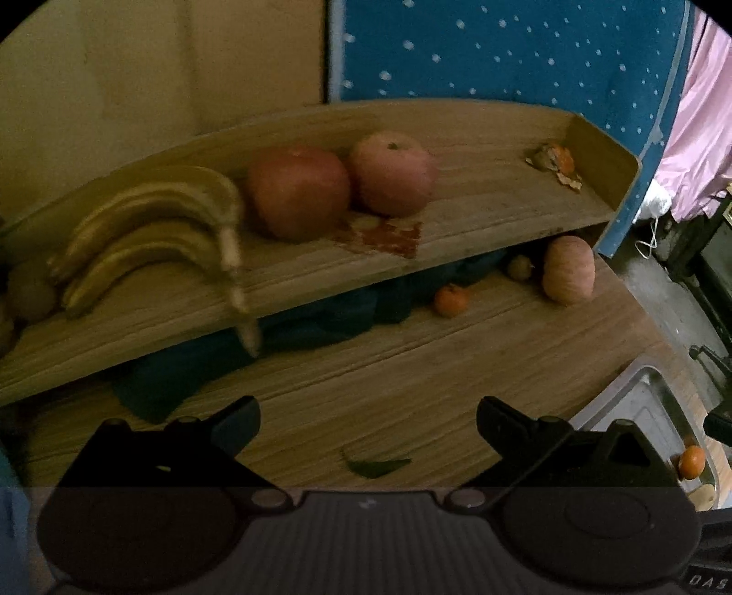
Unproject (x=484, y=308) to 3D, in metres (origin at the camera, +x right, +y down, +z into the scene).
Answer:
(0.102, -0.009, 0.289)

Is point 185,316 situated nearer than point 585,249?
Yes

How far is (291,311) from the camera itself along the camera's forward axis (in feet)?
0.72

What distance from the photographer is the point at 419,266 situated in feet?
0.76

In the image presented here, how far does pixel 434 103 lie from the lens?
23.9 cm

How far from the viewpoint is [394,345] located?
0.27 m

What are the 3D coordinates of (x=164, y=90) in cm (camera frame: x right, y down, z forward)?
(-13.8, -15.4, 16.0)

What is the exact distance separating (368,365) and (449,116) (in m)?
0.22

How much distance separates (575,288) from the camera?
25.8cm

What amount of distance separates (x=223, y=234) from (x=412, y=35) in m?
0.20

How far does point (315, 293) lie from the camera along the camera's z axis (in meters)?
0.21

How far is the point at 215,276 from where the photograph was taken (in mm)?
190

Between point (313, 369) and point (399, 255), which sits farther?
point (313, 369)

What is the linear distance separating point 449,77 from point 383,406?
275mm

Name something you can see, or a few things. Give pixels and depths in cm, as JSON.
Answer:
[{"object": "small greenish fruit", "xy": [520, 267], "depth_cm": 29.6}, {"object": "desk", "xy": [366, 394], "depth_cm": 24.0}, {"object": "green leaf", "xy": [373, 466], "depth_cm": 21.1}, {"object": "wooden shelf", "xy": [481, 215], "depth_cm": 25.9}]

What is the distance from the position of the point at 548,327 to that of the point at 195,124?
337mm

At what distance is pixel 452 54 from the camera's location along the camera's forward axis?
8.32 inches
